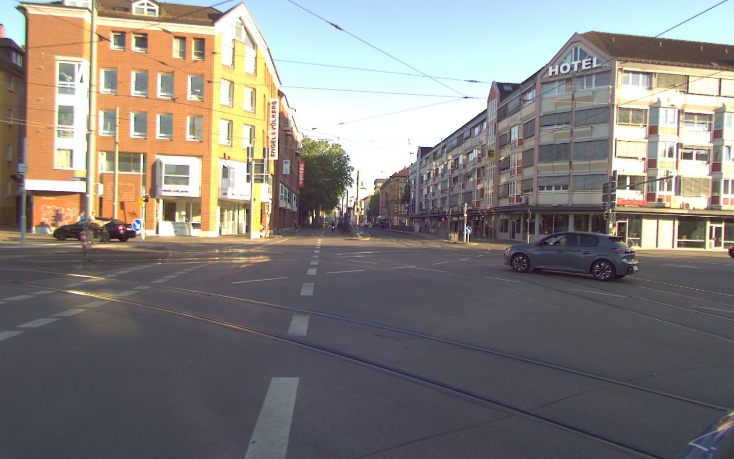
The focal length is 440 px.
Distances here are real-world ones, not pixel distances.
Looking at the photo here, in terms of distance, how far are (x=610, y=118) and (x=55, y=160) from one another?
1850 inches

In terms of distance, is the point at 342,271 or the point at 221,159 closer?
the point at 342,271

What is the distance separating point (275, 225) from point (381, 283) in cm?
4572

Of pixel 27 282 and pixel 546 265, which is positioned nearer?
pixel 27 282

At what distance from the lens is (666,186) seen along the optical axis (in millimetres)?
41630

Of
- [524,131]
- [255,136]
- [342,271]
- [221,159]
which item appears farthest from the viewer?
[524,131]

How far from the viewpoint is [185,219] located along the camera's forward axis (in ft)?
146

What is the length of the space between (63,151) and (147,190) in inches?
264

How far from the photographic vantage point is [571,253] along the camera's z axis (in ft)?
45.6

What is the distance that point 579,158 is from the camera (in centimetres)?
4138

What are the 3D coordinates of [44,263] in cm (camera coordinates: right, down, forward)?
(-934, 93, 1235)

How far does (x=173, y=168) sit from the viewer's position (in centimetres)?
3478

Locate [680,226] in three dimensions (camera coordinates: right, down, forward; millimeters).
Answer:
(29115, -253, 41558)

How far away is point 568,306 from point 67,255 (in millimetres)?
15341

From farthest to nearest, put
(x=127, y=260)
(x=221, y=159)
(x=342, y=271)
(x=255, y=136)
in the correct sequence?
(x=255, y=136), (x=221, y=159), (x=127, y=260), (x=342, y=271)

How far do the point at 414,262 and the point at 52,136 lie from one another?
105 feet

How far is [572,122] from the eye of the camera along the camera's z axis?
139 feet

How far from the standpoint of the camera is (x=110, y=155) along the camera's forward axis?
36.3m

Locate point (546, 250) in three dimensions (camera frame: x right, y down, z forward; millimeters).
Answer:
(5837, 675, 14421)

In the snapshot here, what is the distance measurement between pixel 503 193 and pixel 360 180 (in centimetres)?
1955

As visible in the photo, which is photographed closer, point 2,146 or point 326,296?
point 326,296

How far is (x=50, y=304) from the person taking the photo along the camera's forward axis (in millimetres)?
6817

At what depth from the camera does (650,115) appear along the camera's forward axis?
4084 centimetres
